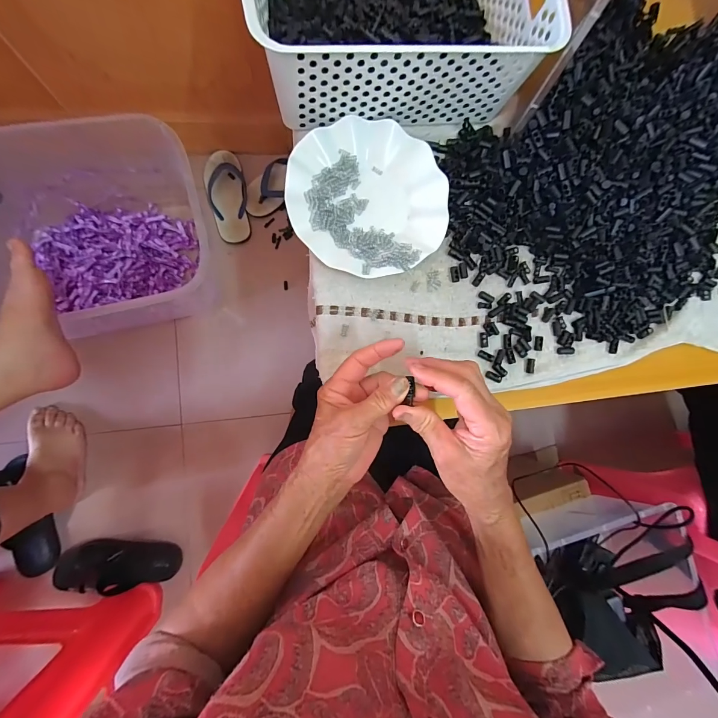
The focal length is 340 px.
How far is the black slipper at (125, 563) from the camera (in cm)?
74.9
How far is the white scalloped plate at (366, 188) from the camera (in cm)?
39.7
